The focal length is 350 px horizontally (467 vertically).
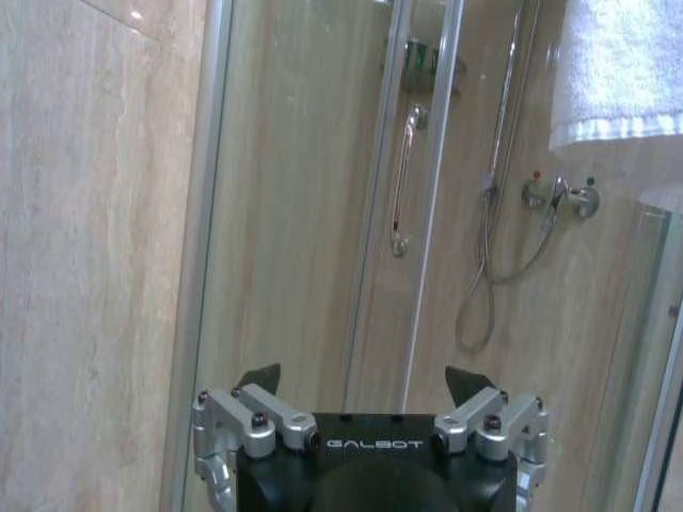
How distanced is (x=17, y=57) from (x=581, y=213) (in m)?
1.294

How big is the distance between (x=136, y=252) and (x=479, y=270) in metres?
1.024

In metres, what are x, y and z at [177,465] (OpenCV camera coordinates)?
(-0.349, 0.310, 0.704)

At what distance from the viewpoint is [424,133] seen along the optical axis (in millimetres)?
476

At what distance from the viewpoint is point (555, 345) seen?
108.5cm

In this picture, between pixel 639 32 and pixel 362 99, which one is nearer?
pixel 639 32

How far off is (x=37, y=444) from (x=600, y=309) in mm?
1333

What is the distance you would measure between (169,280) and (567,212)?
1113 mm

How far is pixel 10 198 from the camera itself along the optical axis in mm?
468

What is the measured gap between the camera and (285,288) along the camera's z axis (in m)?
0.556

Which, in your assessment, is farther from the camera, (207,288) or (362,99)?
(207,288)

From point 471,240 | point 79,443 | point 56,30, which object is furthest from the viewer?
point 471,240

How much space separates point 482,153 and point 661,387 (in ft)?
2.441

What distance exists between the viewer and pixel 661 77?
33.0 cm

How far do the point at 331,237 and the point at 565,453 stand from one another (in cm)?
100.2

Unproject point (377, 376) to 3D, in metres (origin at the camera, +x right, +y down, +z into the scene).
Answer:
(0.042, 0.124, 0.510)

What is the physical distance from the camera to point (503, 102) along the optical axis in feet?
3.838

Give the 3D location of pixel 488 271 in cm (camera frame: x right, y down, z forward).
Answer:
(48.0, 2.2, 119.1)

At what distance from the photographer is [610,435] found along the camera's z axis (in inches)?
39.67

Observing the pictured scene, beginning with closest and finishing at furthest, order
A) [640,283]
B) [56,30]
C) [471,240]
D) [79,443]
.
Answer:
[56,30], [79,443], [640,283], [471,240]

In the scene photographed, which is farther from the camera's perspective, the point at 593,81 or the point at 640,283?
the point at 640,283

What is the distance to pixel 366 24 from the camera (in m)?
0.491

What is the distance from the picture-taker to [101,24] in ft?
1.692
